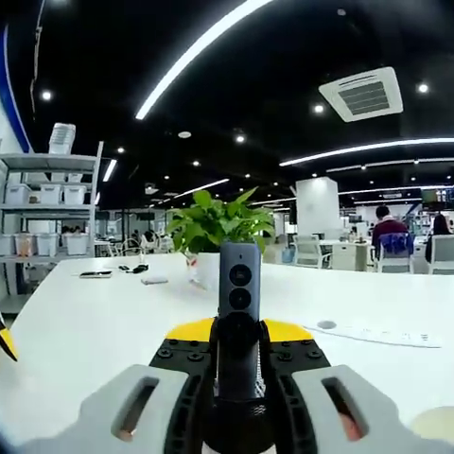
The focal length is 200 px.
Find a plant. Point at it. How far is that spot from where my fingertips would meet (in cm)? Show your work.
Where the fingertips would meet: at (249, 313), depth ~ 12.8 cm
Plant: at (211, 222), depth ~ 60.1 cm
Ahead = object depth - fingertip depth = 60.1 - 12.8 = 47.3 cm
Right of the fingertips ~ -7.7 cm
Down from the fingertips ~ -8.1 cm
Total distance = sqrt(ahead**2 + right**2 + down**2) = sqrt(47.3**2 + (-7.7)**2 + (-8.1)**2) = 48.6 cm
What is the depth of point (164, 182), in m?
5.419
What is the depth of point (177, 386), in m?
0.048
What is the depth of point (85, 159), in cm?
178.3
